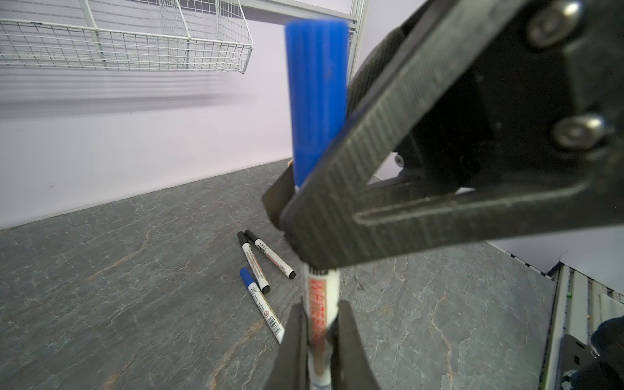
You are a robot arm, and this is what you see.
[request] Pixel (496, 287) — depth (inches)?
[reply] 16.7 in
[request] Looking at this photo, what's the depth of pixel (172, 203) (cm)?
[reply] 49.7 cm
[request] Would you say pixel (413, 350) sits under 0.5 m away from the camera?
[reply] yep
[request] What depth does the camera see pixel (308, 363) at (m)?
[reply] 0.069 m
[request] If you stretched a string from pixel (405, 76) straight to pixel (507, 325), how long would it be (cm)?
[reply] 49.6 cm
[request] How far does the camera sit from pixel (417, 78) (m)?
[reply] 0.043 m
